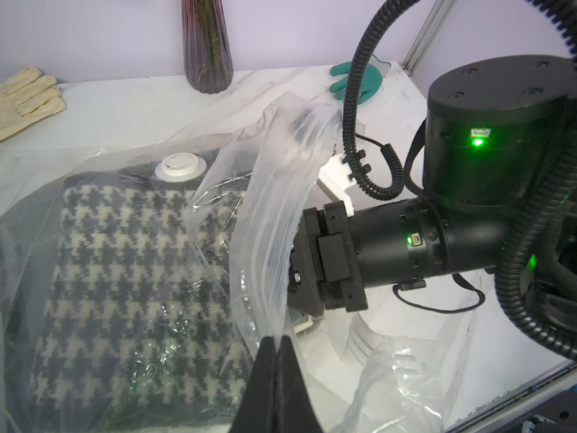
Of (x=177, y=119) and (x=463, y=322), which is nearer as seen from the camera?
(x=463, y=322)

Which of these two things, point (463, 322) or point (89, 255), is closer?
point (89, 255)

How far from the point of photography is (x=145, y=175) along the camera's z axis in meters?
0.26

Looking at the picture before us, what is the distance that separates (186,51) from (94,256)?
430 mm

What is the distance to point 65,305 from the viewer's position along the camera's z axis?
0.711 feet

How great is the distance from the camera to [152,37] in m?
0.47

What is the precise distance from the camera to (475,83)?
123 mm

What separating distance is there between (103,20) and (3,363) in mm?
521

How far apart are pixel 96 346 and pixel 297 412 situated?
23.5 centimetres

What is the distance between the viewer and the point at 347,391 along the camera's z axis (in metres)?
0.33

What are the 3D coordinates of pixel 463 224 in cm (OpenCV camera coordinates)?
(10.9, 0.4, 15.5)

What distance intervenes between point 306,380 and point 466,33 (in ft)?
2.71

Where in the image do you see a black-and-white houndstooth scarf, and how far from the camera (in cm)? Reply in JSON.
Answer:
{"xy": [117, 262], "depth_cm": 23.1}

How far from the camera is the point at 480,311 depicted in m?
0.41

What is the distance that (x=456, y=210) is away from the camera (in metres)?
0.16

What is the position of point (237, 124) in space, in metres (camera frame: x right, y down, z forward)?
(-0.108, -0.182, 0.504)

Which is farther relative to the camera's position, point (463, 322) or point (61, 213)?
point (463, 322)

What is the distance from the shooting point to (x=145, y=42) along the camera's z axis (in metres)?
0.48
